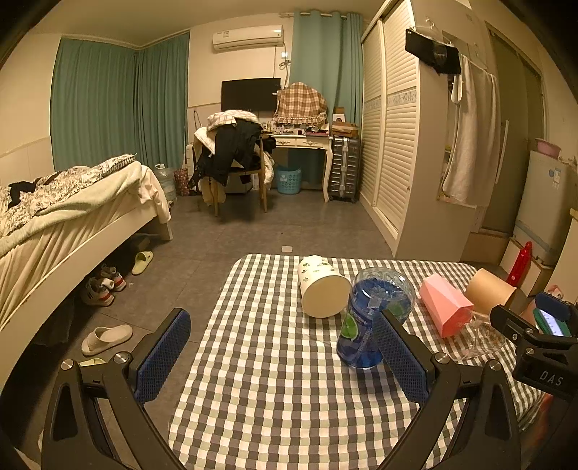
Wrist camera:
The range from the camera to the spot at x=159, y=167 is 2.29 m.
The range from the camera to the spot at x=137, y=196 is 1.13 m.
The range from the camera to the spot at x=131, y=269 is 1.22 m.
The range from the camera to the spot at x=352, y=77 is 1.98 m.
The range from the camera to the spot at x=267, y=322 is 0.30 m.
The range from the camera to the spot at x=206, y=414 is 0.17 m.
